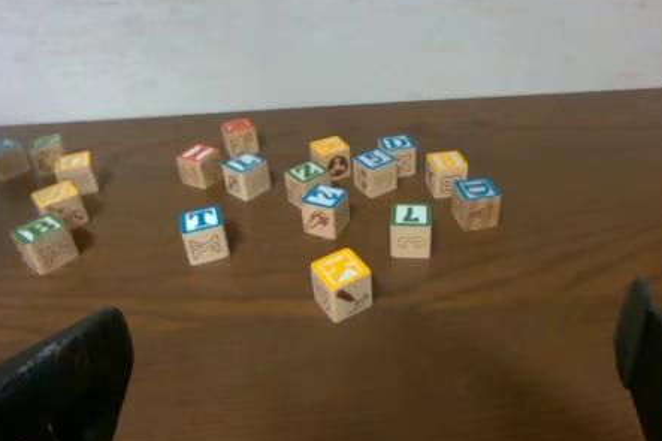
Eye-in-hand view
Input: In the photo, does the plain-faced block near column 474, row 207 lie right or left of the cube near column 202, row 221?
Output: right
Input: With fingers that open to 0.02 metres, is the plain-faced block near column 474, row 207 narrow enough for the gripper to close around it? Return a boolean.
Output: false
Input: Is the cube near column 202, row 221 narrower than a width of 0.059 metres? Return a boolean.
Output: true
